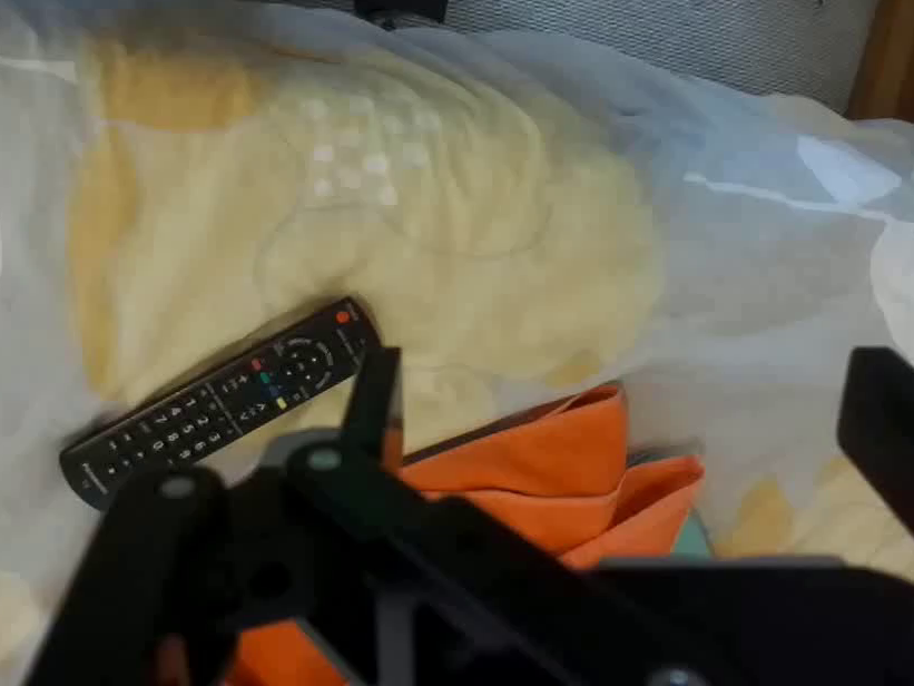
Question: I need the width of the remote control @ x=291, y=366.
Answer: approximately 0.049 meters

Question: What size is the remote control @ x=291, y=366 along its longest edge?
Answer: approximately 0.214 meters

